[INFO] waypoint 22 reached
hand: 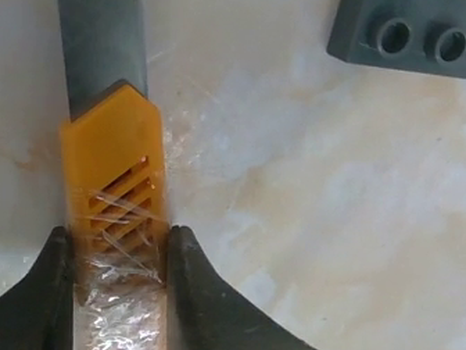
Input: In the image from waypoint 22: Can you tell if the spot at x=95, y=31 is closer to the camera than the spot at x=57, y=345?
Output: No
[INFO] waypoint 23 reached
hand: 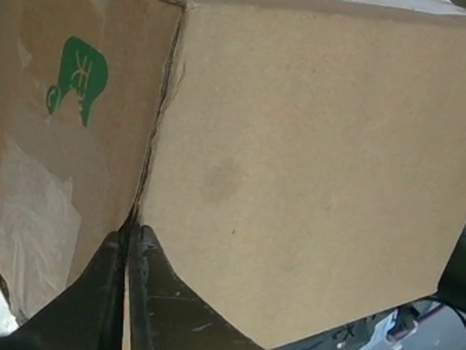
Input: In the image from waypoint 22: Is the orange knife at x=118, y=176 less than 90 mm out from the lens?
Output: No
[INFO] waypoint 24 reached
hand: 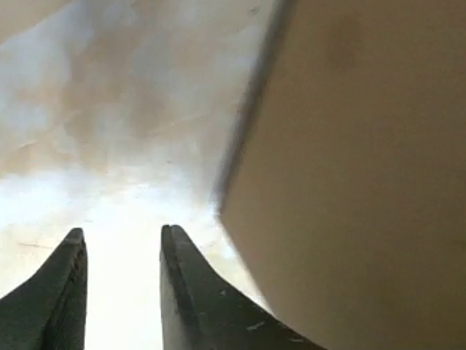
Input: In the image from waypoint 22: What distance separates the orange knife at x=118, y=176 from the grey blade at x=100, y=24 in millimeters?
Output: Straight line: 34 mm.
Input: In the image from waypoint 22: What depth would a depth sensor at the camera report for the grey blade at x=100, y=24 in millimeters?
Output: 128 mm from the camera.
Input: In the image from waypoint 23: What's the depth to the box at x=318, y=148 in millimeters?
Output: I'd estimate 176 mm.
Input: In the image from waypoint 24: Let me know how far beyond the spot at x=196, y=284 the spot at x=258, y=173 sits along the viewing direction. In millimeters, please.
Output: 67 mm, approximately.
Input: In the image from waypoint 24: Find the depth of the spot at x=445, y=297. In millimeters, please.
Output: Roughly 117 mm from the viewpoint.
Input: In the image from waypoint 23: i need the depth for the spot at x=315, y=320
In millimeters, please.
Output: Its depth is about 222 mm.
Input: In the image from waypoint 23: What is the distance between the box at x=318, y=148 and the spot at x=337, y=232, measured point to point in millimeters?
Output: About 40 mm.
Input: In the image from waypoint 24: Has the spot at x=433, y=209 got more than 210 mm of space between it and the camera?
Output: No
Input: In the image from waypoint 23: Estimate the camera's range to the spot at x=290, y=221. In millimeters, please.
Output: The spot at x=290, y=221 sits about 184 mm away.
